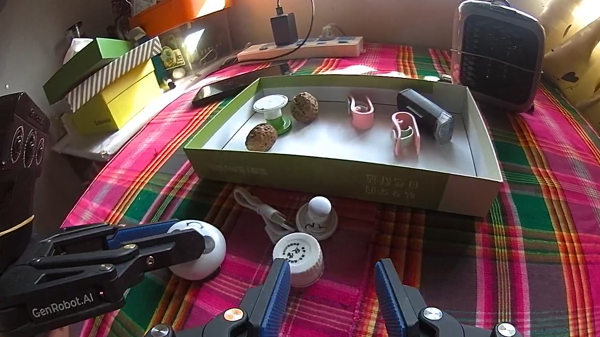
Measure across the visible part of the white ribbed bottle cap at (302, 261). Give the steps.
Actual size ≈ 3.1 cm
Edge pixels: (285, 235), (316, 281)
Size in the image = √((316 - 285)² + (281 - 235)²) = 55 px
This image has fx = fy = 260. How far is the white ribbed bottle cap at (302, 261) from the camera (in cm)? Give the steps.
Distance from the camera = focal length · actual size / size in the image = 260 · 3.1 / 55 = 14.7 cm
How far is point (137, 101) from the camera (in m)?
0.389
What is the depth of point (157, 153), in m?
0.264
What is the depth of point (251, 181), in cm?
19.6
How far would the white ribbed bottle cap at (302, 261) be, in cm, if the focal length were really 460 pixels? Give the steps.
Distance from the camera = focal length · actual size / size in the image = 460 · 3.1 / 55 = 25.9 cm
